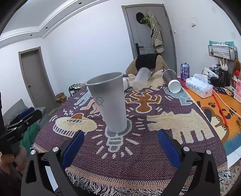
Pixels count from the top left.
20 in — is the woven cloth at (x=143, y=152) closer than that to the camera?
yep
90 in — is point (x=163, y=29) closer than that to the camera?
yep
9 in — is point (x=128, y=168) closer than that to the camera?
yep
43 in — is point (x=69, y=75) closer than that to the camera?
nope
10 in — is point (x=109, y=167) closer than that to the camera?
yep
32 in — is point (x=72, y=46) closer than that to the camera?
nope
